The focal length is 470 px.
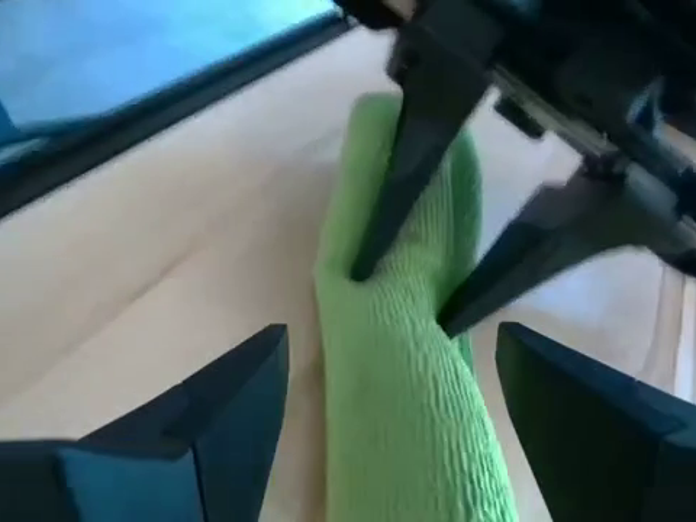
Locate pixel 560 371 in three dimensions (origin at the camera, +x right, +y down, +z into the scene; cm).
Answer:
(3.6, 1.9, 8.0)

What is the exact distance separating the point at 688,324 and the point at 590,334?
0.061 meters

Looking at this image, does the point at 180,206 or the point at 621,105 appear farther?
the point at 180,206

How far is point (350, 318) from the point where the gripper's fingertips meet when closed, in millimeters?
47

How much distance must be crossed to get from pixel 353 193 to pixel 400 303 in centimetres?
4.4

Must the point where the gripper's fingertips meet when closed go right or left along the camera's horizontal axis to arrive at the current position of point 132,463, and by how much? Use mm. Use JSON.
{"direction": "left", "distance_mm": 31}

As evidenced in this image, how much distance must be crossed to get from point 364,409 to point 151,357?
67 millimetres

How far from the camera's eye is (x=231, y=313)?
161 millimetres

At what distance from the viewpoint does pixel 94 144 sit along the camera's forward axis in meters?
0.192

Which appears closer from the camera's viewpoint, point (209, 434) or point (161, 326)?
point (209, 434)

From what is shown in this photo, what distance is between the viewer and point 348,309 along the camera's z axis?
15.7 cm

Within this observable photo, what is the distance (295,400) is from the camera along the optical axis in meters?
0.150

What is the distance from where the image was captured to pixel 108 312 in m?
0.150

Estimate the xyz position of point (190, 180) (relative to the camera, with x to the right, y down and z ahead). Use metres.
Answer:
(-0.064, -0.033, 0.194)

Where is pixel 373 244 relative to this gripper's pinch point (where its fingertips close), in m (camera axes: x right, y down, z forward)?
(-0.003, -0.024, 0.042)

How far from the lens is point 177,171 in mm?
194

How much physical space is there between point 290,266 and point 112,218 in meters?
0.067

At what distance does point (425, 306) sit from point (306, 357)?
4.4 cm

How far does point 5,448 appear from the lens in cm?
3.5

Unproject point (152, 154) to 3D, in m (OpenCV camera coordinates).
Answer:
(-0.081, -0.044, 0.197)

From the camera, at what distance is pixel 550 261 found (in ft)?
0.461

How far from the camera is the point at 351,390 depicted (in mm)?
144

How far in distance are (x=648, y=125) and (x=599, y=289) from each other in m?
0.119

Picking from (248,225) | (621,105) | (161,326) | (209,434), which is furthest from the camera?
(248,225)

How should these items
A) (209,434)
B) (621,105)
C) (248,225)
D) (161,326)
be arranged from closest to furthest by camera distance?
(209,434) → (621,105) → (161,326) → (248,225)

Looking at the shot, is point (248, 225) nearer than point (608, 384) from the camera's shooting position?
No

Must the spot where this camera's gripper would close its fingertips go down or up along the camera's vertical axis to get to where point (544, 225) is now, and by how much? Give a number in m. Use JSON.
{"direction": "up", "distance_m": 0.030}
